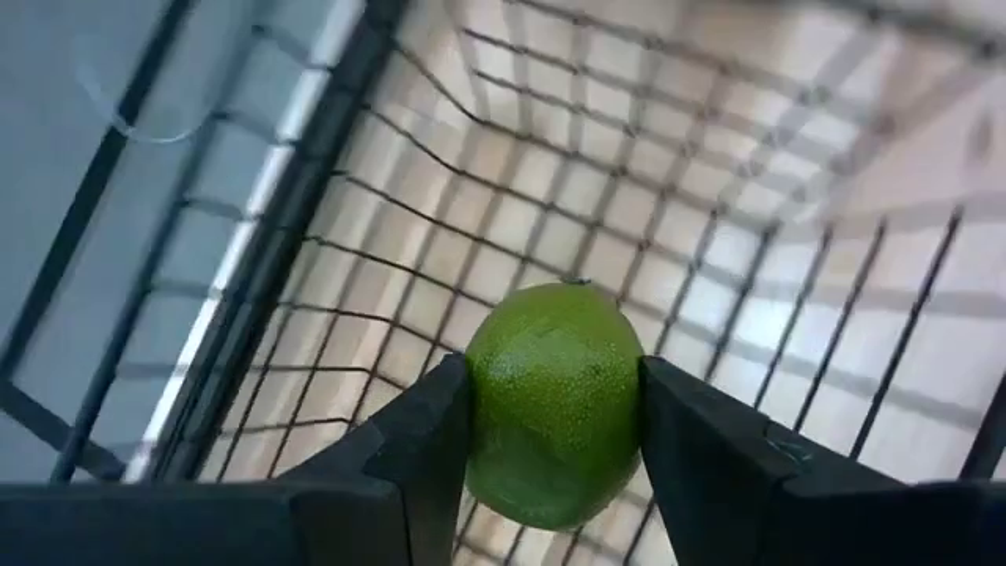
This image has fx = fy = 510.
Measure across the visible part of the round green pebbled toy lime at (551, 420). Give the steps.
Physical size ≈ 5.2 cm
Edge pixels: (547, 531), (557, 281)
Apparent size = √((557 − 547)² + (531 − 281)²) = 250 px
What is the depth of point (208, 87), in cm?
29.4
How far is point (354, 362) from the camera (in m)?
0.27
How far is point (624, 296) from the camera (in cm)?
24.4
